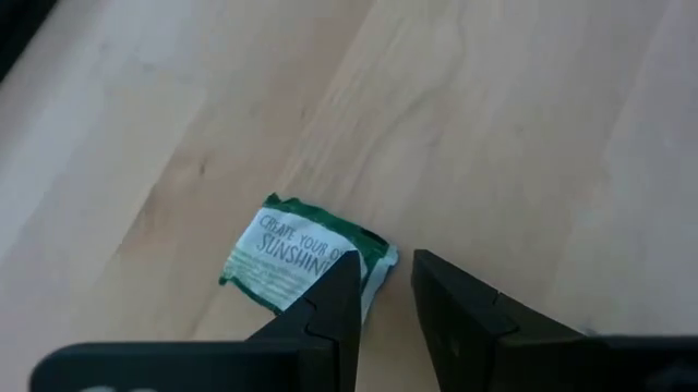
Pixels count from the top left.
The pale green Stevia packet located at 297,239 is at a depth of 108 millimeters.
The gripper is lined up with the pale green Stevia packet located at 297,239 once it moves 27 millimeters left and 7 millimeters up.
